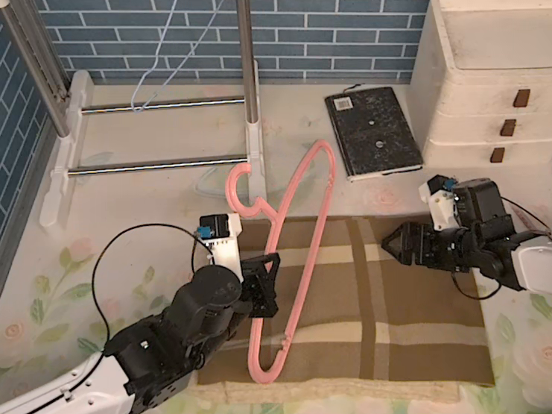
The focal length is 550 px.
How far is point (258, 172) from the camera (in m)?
1.03
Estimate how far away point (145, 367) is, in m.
0.58
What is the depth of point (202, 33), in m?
0.91
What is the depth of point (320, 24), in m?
1.15
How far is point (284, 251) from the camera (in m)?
0.95
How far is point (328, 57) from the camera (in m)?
1.22
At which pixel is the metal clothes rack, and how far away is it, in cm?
(69, 104), 114.2 cm
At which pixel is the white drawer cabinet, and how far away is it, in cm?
(503, 75), 90.4 cm
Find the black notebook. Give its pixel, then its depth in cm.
(375, 135), 111.2 cm
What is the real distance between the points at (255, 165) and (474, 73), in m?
0.43
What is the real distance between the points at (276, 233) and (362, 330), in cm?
20.2
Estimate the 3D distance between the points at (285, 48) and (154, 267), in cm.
53.5
